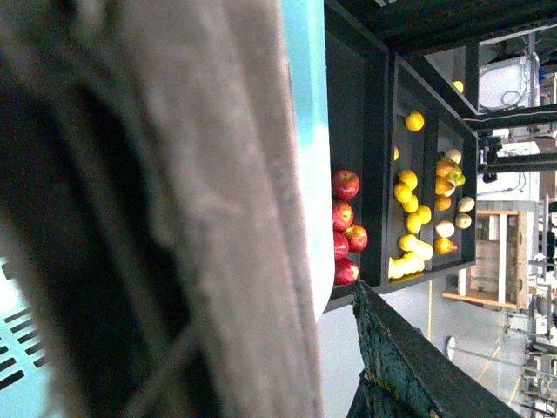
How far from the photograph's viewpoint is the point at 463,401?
0.059 m

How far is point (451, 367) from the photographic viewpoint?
0.219 ft

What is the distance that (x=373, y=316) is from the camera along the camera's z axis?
8.2 cm
